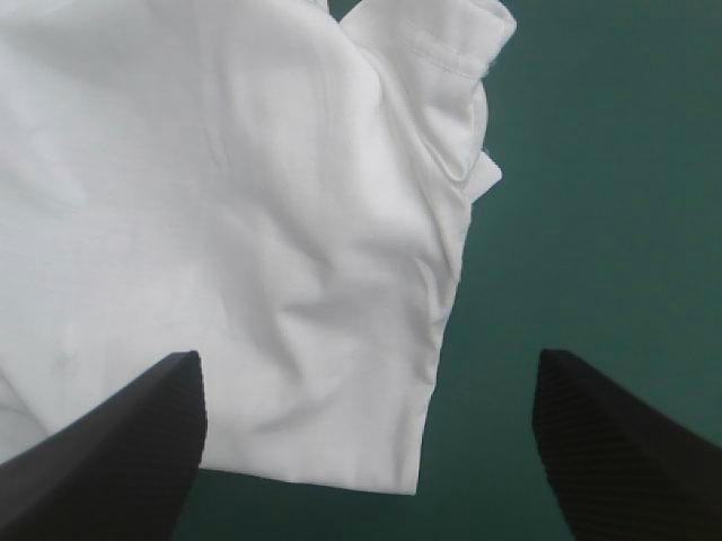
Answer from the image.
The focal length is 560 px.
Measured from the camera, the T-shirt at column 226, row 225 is 26.5 cm away.
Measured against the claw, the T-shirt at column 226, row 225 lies left.
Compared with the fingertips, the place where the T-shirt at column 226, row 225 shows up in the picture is higher.
